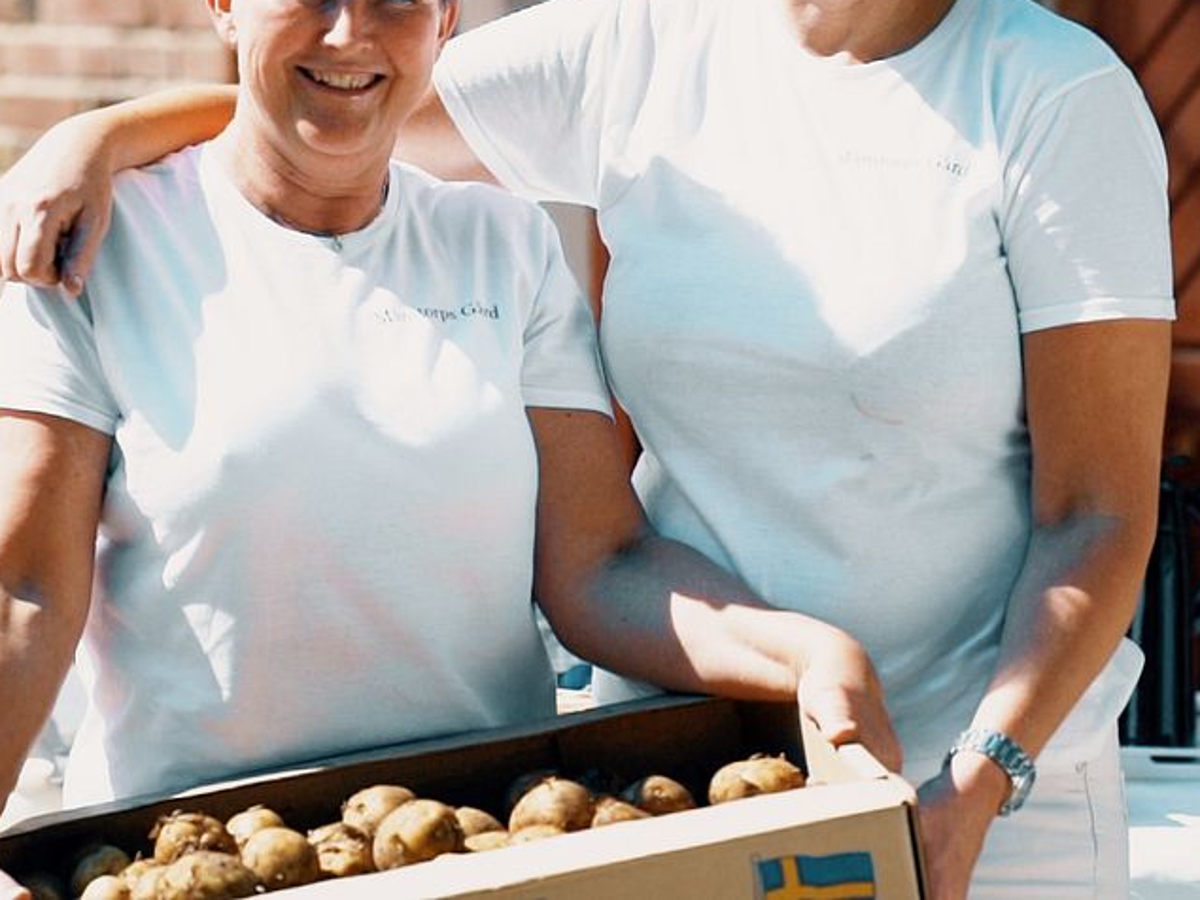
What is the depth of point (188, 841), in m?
2.04
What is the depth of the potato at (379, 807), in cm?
208.2
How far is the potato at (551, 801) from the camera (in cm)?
207.1
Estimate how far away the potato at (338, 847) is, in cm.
203.3
